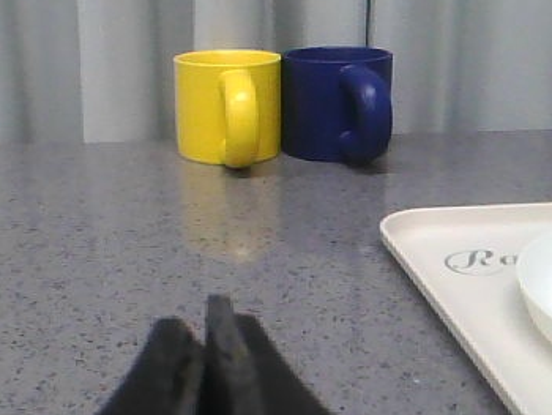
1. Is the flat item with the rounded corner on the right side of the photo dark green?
No, it is off-white.
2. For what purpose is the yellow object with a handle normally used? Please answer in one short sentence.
It is normally used for drinking beverages such as coffee or tea.
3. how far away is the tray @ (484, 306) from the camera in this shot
Estimated at 37.8 cm.
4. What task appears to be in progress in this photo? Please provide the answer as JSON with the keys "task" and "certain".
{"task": "possibly handling or arranging tableware on a countertop", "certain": false}
